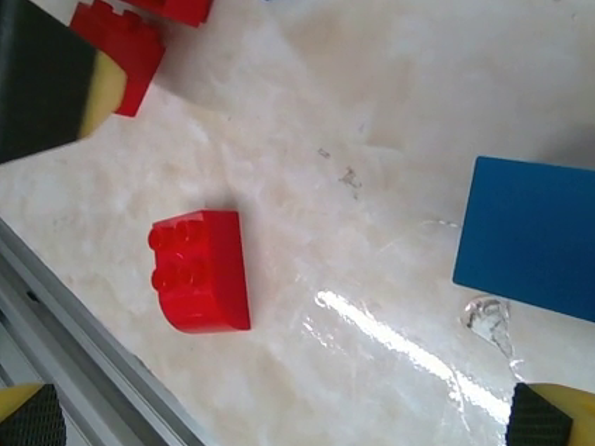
Does nudging the blue lego at (559,241) toward the left edge of the picture mean closing in on the rounded red lego at (203,270) sideways?
(A) yes
(B) no
(A)
With a left-right mirroring error, which side of the gripper would the blue lego at (559,241) show up on in the camera image, right or left?
(A) left
(B) right
(A)
If a robot cleared objects in order of distance from the camera, farthest first, would the rounded red lego at (203,270) be cleared before the blue lego at (559,241)?
(A) yes
(B) no
(A)
If the blue lego at (559,241) is ranked as less distant from the camera than the rounded red lego at (203,270), is that ranking correct or wrong?
(A) correct
(B) wrong
(A)
